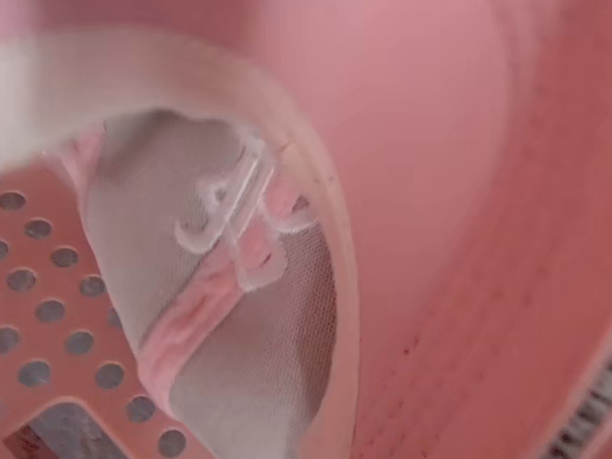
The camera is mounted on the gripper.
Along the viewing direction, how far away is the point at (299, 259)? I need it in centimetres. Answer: about 13.8 centimetres
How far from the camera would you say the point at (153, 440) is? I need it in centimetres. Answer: about 19.0 centimetres
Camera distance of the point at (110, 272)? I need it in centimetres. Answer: about 17.8 centimetres
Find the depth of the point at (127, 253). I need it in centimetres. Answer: about 17.2 centimetres
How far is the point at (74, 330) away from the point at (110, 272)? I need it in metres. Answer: about 0.039 metres
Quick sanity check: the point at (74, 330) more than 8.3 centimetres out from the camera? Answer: yes
